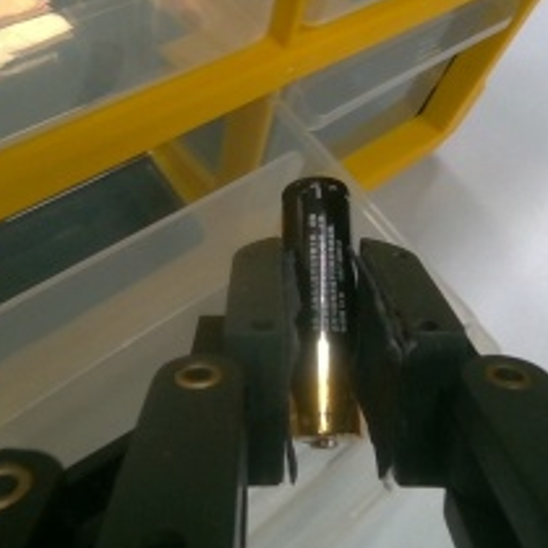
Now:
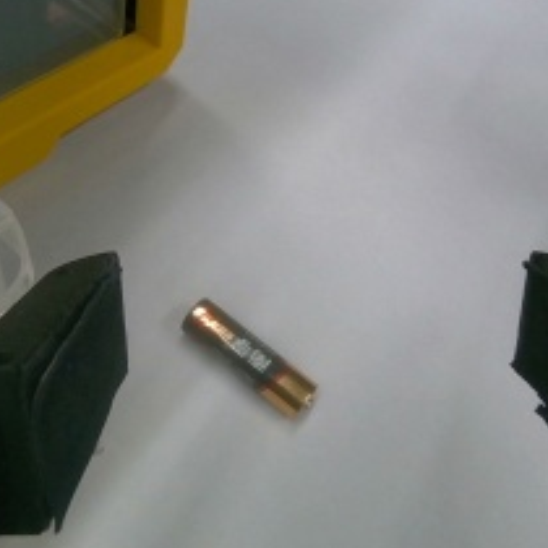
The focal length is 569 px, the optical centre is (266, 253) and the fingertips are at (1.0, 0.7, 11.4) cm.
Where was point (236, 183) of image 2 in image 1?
[487, 258]
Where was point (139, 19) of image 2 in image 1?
[429, 106]
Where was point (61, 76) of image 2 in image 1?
[367, 152]
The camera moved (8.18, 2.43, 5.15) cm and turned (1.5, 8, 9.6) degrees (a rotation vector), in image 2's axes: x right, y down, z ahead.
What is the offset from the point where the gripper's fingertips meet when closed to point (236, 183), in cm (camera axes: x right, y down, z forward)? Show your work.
Same point in image 1: (487, 258)
Lens distortion: small
Without the rotation = (487, 258) rotated by (-1.5, -8, -9.6) degrees = (399, 243)
Disparity in x = 399 − 236 = 163 px
Pixels from centre = 399 − 266 = 133 px
Depth = (focal length × move right − pixels from centre × move ahead) / disparity = (569 × 8.18 − 133 × 5.15) / 163 = (4654.42 − 684.95) / 163 = 3969.47 / 163 = 24.4 cm
Right of the camera = (x − centre x) × depth / focal length = (236 − 266) × 24.4 / 569 = -1.3 cm
Down from the camera = (y − centre y) × depth / focal length = (183 − 253) × 24.4 / 569 = -3.0 cm
Offset = (right, down, depth) − fingertips = (-1.3, -3.0, 24.4) − (1.0, 0.7, 11.4) = (-2.3, -3.7, 13.0) cm
Is that point where the fingertips would close? no
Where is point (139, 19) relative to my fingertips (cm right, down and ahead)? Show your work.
Same point in image 1: (429, 106)
Lens distortion: small
Without the rotation = (429, 106) rotated by (-1.5, -8, -9.6) degrees = (321, 108)
Disparity in x = 321 − 139 = 182 px
Pixels from centre = 321 − 266 = 55 px
Depth = (focal length × move right − pixels from centre × move ahead) / disparity = (569 × 8.18 − 55 × 5.15) / 182 = (4654.42 − 283.25) / 182 = 4371.17 / 182 = 24.0 cm
Right of the camera = (x − centre x) × depth / focal length = (139 − 266) × 24.0 / 569 = -5.4 cm
Down from the camera = (y − centre y) × depth / focal length = (19 − 253) × 24.0 / 569 = -9.9 cm
Offset = (right, down, depth) − fingertips = (-5.4, -9.9, 24.0) − (1.0, 0.7, 11.4) = (-6.4, -10.6, 12.6) cm
Is that point where the fingertips would close? no
